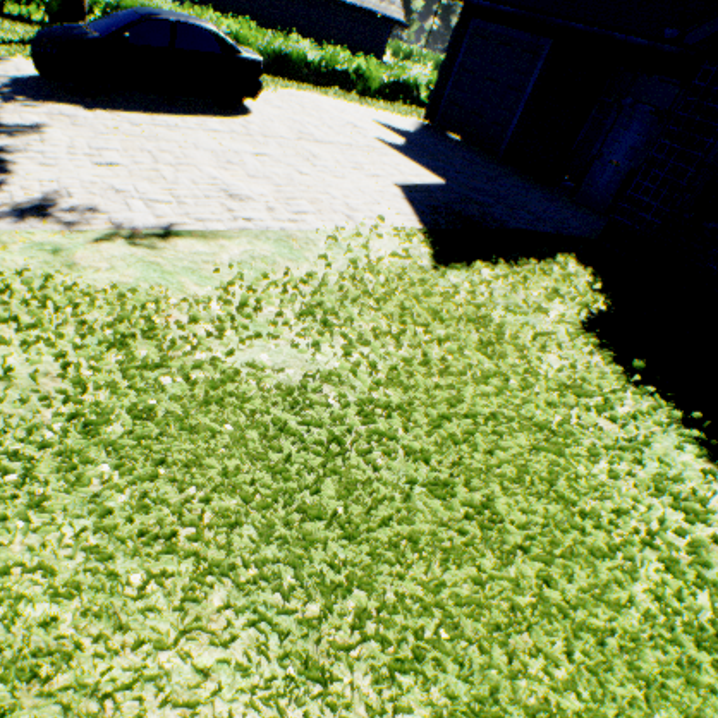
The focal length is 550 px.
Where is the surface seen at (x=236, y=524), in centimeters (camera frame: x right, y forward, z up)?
(-87, 369, -117)

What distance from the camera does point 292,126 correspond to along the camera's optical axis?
13.7 m

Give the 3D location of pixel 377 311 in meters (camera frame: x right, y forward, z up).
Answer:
(0.20, 7.11, 0.55)

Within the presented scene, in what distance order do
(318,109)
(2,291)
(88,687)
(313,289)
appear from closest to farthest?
(88,687) < (2,291) < (313,289) < (318,109)

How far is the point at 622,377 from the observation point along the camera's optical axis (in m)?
6.89

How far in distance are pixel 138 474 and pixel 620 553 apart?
3863 mm

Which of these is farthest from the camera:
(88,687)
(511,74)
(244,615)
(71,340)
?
(511,74)

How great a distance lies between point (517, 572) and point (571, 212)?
11.6 meters

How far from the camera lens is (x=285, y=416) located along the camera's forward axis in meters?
4.70

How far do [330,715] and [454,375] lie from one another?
3858 mm

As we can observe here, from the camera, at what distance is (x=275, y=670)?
2.92 meters

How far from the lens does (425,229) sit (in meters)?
9.37

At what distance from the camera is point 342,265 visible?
26.7ft

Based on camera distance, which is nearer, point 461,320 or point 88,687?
point 88,687

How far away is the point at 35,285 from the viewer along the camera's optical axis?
574cm

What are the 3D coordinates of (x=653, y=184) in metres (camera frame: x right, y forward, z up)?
(5.40, 11.32, 3.13)

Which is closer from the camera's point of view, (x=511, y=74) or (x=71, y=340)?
(x=71, y=340)

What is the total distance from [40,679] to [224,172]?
873 centimetres

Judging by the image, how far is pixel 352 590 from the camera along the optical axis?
3482 millimetres

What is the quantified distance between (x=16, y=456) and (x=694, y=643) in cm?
500

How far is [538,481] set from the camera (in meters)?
4.86

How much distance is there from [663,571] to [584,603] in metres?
0.95

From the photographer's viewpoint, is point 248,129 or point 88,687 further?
point 248,129
